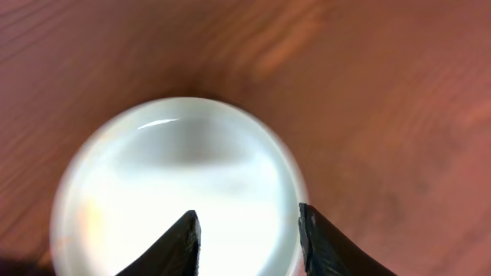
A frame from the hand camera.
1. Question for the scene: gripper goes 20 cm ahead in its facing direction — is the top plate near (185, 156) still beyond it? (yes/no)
No
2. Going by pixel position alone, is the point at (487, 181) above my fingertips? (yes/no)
Yes
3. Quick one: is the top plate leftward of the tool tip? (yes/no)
Yes
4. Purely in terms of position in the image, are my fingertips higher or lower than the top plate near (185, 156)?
Lower
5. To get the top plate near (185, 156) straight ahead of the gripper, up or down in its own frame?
Down
